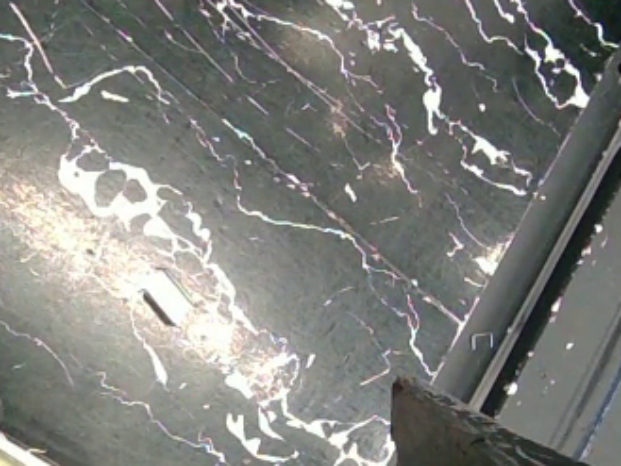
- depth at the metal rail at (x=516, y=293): 40.0 centimeters
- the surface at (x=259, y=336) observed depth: 31.7 centimeters
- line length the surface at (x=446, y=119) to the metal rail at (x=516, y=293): 10.0 centimeters
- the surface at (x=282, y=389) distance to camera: 32.2 centimeters
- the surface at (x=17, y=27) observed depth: 26.9 centimeters
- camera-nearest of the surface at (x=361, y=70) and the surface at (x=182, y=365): The surface at (x=182, y=365)
